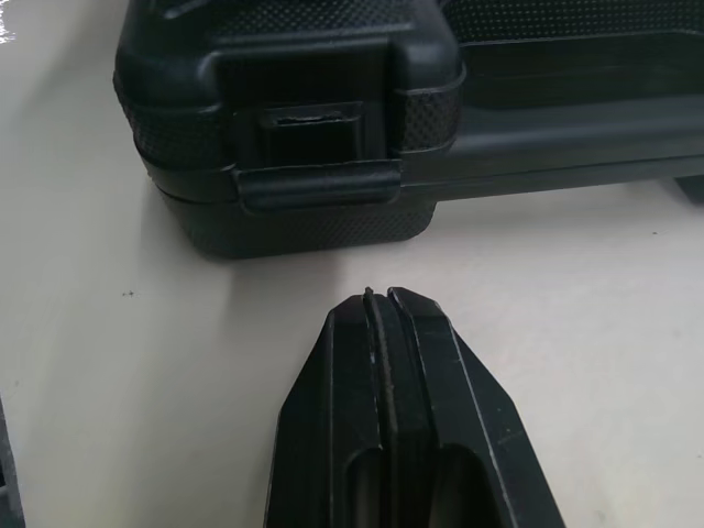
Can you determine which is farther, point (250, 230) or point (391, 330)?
point (250, 230)

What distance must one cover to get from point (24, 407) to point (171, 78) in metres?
0.08

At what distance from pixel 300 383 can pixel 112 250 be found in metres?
0.08

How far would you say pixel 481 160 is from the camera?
0.10 m

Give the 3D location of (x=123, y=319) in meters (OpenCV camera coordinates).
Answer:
(-0.057, 0.014, 0.106)

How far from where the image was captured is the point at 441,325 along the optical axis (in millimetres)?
72

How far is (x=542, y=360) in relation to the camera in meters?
0.11

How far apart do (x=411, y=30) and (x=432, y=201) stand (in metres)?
0.04

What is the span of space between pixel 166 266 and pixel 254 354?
0.04m

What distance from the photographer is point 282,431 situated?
0.06 metres

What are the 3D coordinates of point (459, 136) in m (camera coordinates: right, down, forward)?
(0.023, -0.028, 0.096)

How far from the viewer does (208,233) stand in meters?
0.10

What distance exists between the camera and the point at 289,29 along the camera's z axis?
8.0 cm

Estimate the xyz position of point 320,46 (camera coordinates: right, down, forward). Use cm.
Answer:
(-0.6, -4.0, 8.0)

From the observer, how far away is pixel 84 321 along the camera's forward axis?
105mm

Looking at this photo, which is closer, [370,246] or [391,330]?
[391,330]

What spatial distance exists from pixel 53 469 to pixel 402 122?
0.10 m

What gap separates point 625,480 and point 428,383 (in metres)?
0.07

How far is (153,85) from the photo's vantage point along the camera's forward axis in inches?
3.16

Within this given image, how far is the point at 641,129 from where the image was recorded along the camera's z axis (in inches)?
4.34
